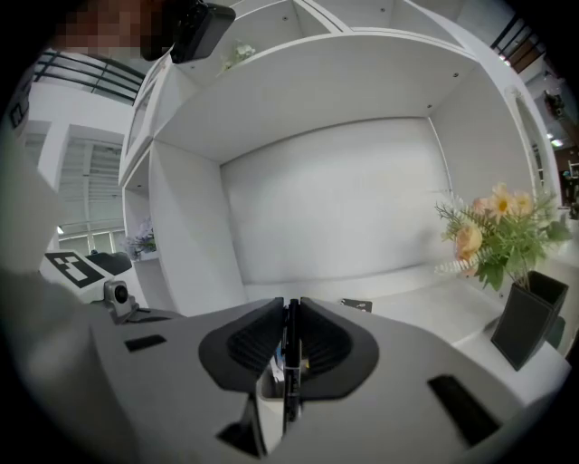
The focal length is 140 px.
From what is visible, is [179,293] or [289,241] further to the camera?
[289,241]

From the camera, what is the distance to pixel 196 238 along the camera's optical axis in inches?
11.90

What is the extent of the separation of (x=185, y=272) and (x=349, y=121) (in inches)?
22.46

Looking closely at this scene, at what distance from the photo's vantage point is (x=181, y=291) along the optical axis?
233 mm

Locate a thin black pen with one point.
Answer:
[291, 354]

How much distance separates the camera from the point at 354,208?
0.344 meters

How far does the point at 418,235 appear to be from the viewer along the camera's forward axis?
11.78 inches

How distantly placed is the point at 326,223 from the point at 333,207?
0.160 feet

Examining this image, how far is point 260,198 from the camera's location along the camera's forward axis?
41.3cm

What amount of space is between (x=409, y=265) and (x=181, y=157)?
26.86 inches

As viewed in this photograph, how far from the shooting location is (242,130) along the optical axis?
278 millimetres

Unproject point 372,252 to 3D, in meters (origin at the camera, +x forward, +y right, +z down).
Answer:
(0.342, 0.222, 0.055)

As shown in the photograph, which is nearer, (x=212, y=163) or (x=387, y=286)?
(x=387, y=286)

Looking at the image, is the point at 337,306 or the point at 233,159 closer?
the point at 337,306

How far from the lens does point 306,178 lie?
0.369 m

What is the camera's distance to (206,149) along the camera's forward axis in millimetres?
308

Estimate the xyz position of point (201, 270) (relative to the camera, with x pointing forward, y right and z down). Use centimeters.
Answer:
(29.7, -22.4, 9.5)

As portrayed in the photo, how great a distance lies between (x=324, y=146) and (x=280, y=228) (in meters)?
0.270
